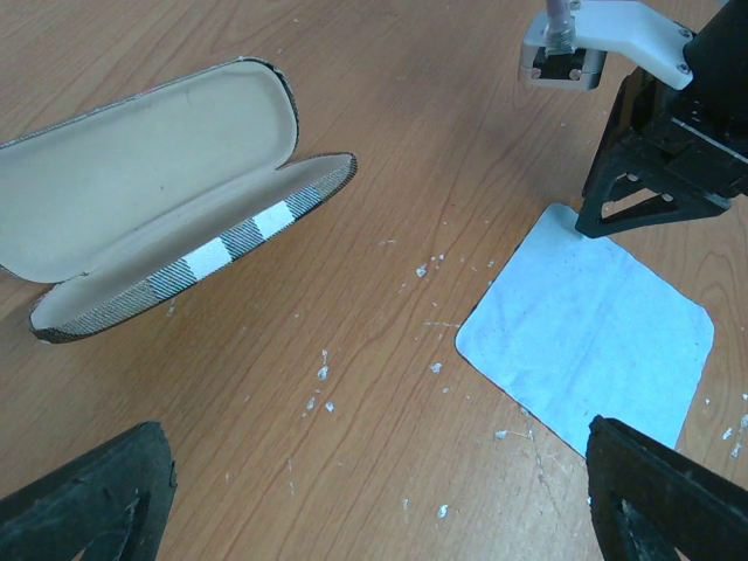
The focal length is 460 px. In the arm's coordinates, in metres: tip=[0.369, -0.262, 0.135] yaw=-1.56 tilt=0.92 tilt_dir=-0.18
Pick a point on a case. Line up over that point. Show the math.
Case: pixel (131, 199)
Going straight down, the gripper lands at: (309, 481)
Error right in the image ≈ -0.097 m
Error up in the image ≈ 0.124 m
Image right, in the arm's axes = (cos(yaw), sin(yaw)) = (cos(-1.56), sin(-1.56)) = (0.011, -1.000)
Image up, in the arm's axes = (-sin(yaw), cos(yaw)) = (1.000, 0.011)
Move = error right * image right + error up * image up = -0.097 * (0.011, -1.000) + 0.124 * (1.000, 0.011) = (0.123, 0.098) m
Target = tip + move = (0.369, -0.262) + (0.123, 0.098) = (0.492, -0.164) m
Length of the move = sqrt(0.123^2 + 0.098^2) = 0.157 m
Already lined up (within 0.02 m)? 0.157 >= 0.02, so no
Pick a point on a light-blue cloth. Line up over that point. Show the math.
Light-blue cloth: pixel (577, 330)
Going straight down, the gripper lands at: (309, 481)
Error right in the image ≈ 0.154 m
Error up in the image ≈ 0.084 m
Image right, in the arm's axes = (cos(yaw), sin(yaw)) = (cos(-1.56), sin(-1.56)) = (0.011, -1.000)
Image up, in the arm's axes = (-sin(yaw), cos(yaw)) = (1.000, 0.011)
Move = error right * image right + error up * image up = 0.154 * (0.011, -1.000) + 0.084 * (1.000, 0.011) = (0.086, -0.153) m
Target = tip + move = (0.369, -0.262) + (0.086, -0.153) = (0.455, -0.415) m
Length of the move = sqrt(0.086^2 + (-0.153)^2) = 0.176 m
Already lined up (within 0.02 m)? 0.176 >= 0.02, so no
